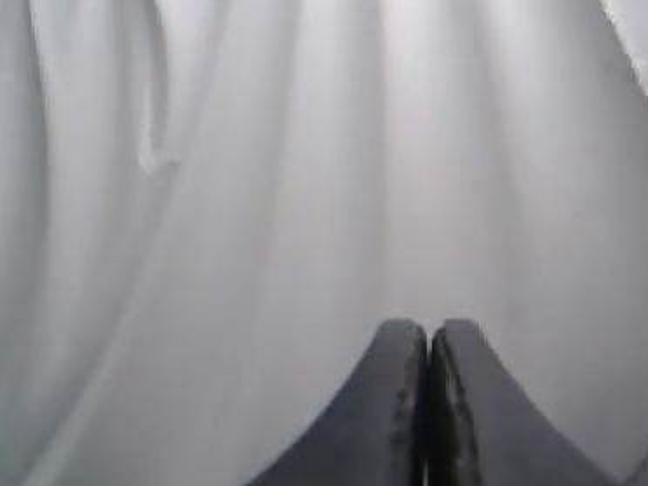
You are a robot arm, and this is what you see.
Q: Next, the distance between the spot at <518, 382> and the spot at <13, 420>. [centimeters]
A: 56.4 cm.
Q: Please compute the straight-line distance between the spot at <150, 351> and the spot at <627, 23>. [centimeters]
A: 61.1 cm.
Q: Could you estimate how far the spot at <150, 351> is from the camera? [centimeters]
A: 98.4 cm.
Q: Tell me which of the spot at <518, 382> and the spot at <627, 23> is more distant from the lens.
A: The spot at <518, 382>.
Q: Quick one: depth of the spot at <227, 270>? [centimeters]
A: 94.6 cm.
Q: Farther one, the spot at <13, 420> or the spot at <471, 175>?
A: The spot at <13, 420>.
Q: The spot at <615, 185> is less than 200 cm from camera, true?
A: Yes.
